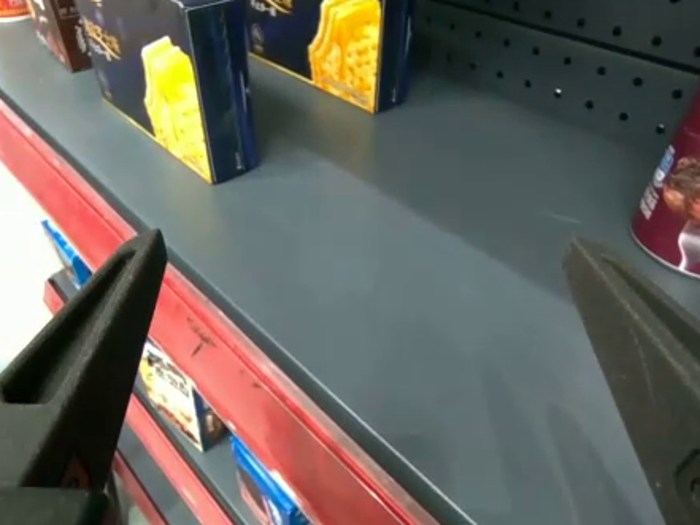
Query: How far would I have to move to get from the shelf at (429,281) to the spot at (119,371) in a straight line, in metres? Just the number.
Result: 0.206
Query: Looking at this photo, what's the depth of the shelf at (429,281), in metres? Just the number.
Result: 0.281
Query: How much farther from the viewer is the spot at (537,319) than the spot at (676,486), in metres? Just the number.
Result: 0.178
